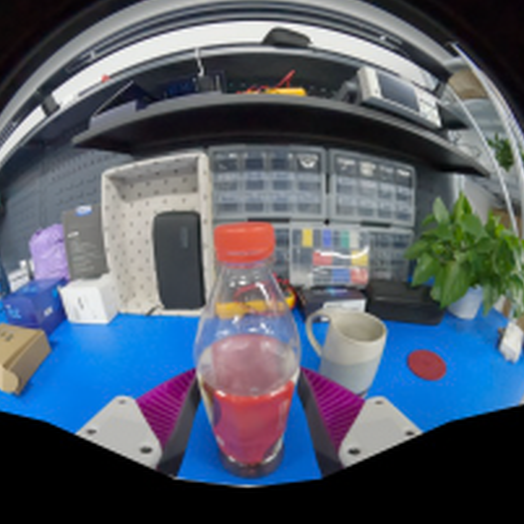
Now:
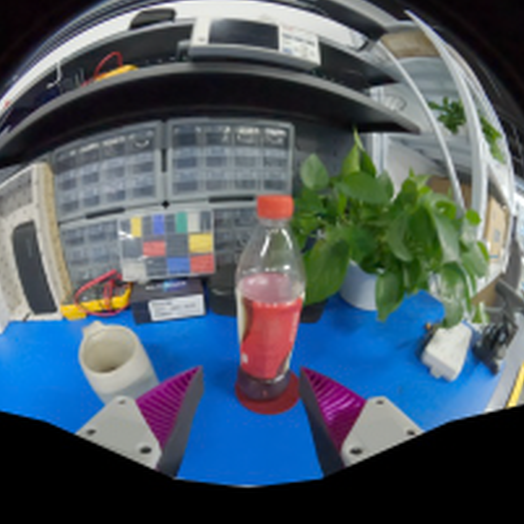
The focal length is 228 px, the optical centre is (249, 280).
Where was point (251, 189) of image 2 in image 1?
[388, 217]
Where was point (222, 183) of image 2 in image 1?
[370, 211]
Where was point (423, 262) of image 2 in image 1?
[502, 276]
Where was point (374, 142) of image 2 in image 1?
[454, 179]
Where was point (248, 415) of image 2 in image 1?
[422, 383]
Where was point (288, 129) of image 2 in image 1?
[411, 170]
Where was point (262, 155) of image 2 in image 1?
[395, 190]
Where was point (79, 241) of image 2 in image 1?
hidden
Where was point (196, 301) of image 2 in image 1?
[360, 305]
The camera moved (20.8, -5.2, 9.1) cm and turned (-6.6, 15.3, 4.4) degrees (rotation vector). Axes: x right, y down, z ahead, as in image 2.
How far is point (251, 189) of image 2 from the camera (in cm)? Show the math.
Same point in image 1: (388, 217)
Lens distortion: too large to triangulate
Estimated depth ≈ 47.3 cm
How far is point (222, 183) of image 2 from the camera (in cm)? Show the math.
Same point in image 1: (370, 211)
Lens distortion: too large to triangulate
Estimated depth ≈ 45.0 cm
